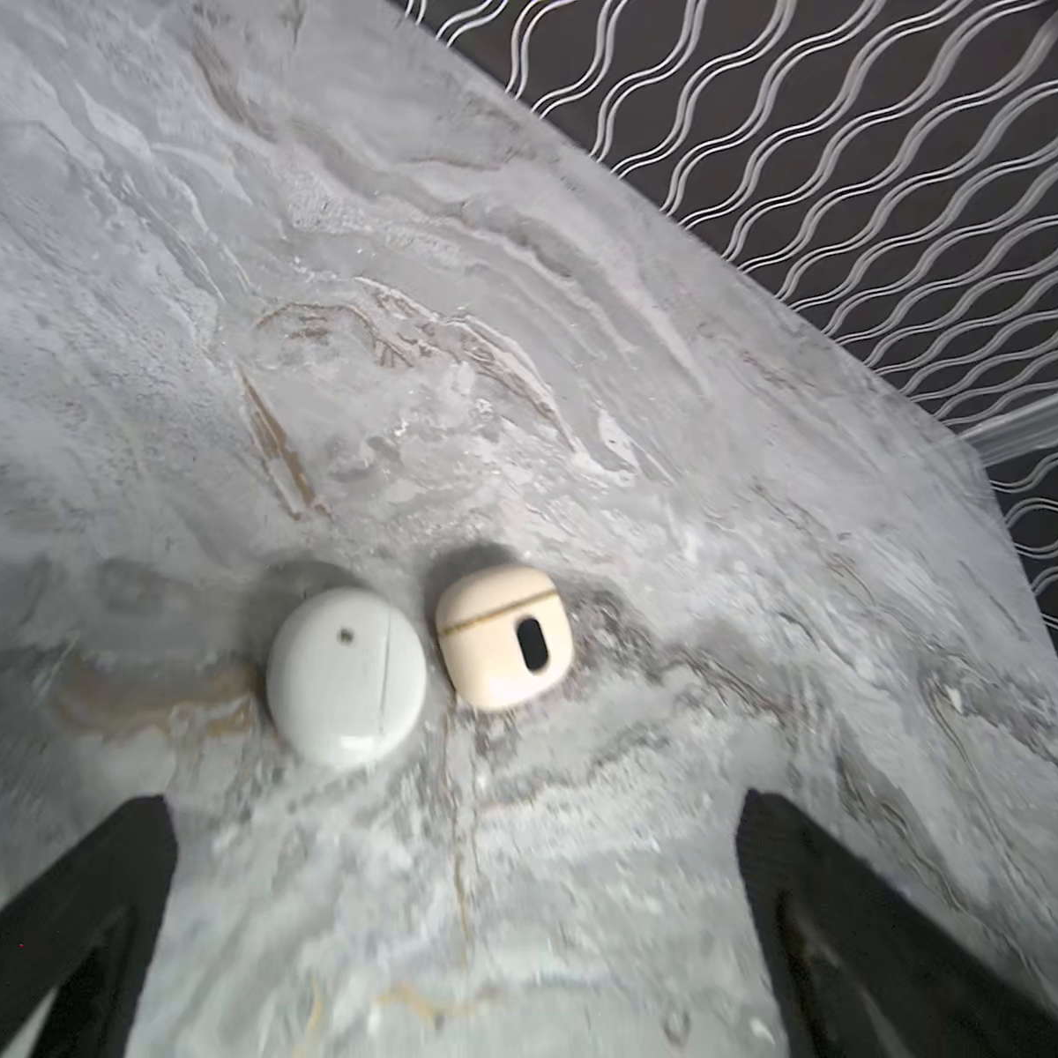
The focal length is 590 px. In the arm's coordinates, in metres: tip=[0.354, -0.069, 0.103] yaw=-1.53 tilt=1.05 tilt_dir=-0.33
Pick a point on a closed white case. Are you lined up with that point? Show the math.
Closed white case: at (346, 675)
Going straight down, the gripper lands at: (272, 832)
Error right in the image ≈ 0.010 m
Error up in the image ≈ 0.038 m
Image right, in the arm's axes = (cos(yaw), sin(yaw)) = (cos(-1.53), sin(-1.53)) = (0.041, -0.999)
Image up, in the arm's axes = (-sin(yaw), cos(yaw)) = (0.999, 0.041)
Move = error right × image right + error up × image up = 0.010 × (0.041, -0.999) + 0.038 × (0.999, 0.041) = (0.038, -0.008) m
Target = tip + move = (0.354, -0.069) + (0.038, -0.008) = (0.392, -0.077) m
Length of the move = √(0.038² + (-0.008)²) = 0.039 m
Lined up (within 0.02 m)? 0.039 ≥ 0.02, so no
